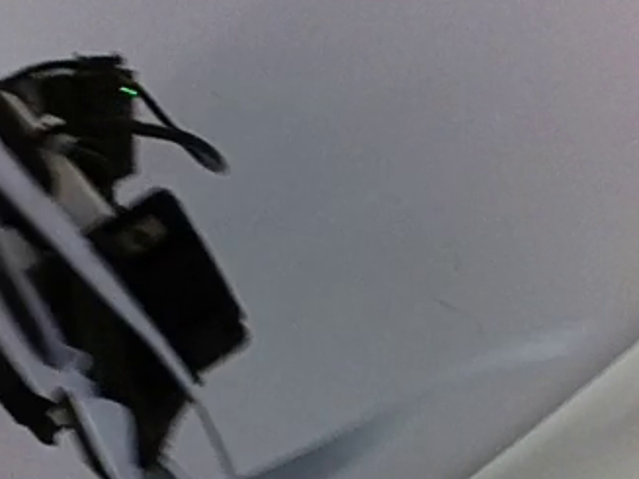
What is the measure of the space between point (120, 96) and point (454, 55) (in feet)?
1.301

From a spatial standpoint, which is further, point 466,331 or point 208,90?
point 466,331

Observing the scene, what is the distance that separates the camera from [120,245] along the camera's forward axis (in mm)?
248

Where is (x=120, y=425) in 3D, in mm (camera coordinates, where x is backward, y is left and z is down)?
(-179, 57, 51)

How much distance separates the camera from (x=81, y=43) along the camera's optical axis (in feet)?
1.940

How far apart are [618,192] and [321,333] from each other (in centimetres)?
33.5

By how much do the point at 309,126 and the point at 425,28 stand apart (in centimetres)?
14.4

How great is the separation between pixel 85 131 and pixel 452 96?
410mm

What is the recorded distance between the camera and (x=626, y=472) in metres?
0.478

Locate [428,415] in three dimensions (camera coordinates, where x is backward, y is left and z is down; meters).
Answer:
(-0.650, -0.109, 0.176)

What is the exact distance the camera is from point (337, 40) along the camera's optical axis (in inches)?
23.93

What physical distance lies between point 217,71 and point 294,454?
0.376 meters

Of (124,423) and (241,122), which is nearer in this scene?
(124,423)

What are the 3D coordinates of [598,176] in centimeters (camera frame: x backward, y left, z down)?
(-63.9, -28.1, -6.7)

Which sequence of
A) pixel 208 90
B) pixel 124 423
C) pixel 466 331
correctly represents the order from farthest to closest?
pixel 466 331 > pixel 208 90 > pixel 124 423

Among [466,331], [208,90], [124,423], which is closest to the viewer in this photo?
[124,423]

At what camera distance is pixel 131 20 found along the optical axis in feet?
1.944

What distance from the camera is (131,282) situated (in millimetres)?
250

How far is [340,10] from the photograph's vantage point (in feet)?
1.988

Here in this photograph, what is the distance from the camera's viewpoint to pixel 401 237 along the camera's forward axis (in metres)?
0.631

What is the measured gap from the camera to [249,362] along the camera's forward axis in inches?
24.87

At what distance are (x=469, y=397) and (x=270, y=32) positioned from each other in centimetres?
40.5

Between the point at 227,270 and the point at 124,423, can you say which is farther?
the point at 227,270
